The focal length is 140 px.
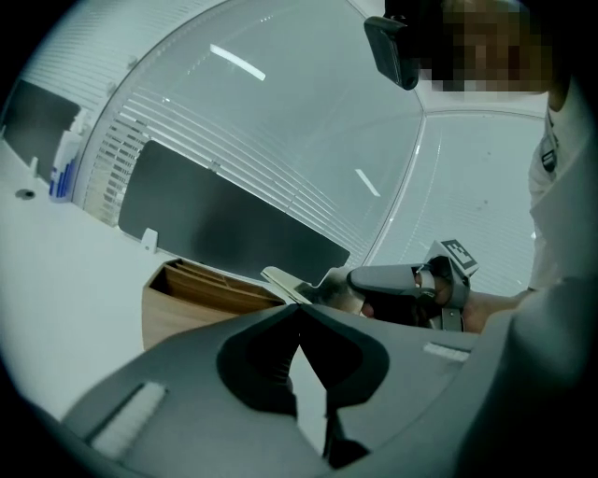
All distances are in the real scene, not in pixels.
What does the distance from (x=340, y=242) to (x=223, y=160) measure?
67.0cm

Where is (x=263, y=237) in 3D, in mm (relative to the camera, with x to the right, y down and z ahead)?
(-127, -1, 475)

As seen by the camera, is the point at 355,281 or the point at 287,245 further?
the point at 287,245

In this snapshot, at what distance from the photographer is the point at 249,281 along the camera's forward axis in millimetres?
488

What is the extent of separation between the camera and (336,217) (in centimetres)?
73.6

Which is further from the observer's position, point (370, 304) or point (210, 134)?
point (210, 134)

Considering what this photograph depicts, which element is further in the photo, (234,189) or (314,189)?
(314,189)

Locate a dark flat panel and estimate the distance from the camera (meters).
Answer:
(224, 216), 0.384 meters

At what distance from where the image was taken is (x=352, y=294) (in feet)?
0.541

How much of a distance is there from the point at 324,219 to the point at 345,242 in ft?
0.646

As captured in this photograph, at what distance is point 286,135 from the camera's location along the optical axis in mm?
459

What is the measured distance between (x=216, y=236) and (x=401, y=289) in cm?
44.6

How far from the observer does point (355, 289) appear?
0.525 feet

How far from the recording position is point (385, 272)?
0.492 ft

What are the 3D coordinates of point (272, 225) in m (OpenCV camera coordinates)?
(-0.096, -0.044, 0.484)

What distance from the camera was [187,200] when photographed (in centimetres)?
31.3

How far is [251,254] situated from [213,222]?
6.46 inches

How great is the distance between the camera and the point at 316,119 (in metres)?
0.502

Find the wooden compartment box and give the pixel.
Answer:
(192,300)
